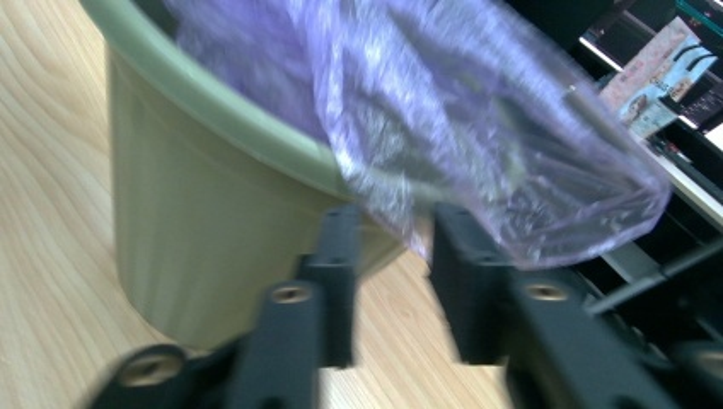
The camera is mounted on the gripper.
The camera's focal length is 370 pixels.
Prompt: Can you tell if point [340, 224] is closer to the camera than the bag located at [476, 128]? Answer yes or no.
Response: yes

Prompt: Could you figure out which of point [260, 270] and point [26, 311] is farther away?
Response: point [26, 311]

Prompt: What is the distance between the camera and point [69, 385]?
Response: approximately 198 millimetres

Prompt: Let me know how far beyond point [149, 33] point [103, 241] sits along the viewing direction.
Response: approximately 155 millimetres

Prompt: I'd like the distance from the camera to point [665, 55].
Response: approximately 1162 millimetres

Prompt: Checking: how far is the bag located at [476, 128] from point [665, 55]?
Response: approximately 1459 millimetres

